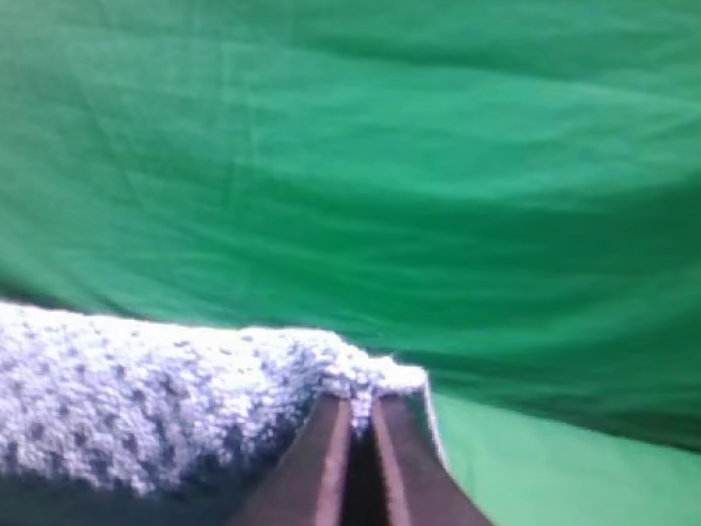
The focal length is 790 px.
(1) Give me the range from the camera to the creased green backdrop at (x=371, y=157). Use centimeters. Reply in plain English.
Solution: The scene depth at the creased green backdrop at (x=371, y=157) is 59.7 centimetres.
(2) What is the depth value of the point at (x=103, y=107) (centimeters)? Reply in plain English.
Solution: From the viewpoint of this photo, the point at (x=103, y=107) is 65.3 centimetres away.
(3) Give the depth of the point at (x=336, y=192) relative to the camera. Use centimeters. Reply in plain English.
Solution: Looking through the camera, the point at (x=336, y=192) is about 63.0 centimetres away.
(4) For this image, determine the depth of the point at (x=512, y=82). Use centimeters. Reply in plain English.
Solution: In camera coordinates, the point at (x=512, y=82) has a depth of 51.3 centimetres.
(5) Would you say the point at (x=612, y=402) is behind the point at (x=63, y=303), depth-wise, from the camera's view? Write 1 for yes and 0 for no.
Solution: 0
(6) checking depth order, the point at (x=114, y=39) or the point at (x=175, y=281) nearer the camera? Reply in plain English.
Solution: Of the point at (x=114, y=39) and the point at (x=175, y=281), nearest the camera position is the point at (x=114, y=39).
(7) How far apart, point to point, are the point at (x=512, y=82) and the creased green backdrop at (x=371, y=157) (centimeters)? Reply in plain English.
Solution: The segment joining the point at (x=512, y=82) and the creased green backdrop at (x=371, y=157) has a length of 12.6 centimetres.
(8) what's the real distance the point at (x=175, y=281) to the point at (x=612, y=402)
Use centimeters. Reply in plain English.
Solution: Measured point to point, the point at (x=175, y=281) and the point at (x=612, y=402) are 43.5 centimetres apart.
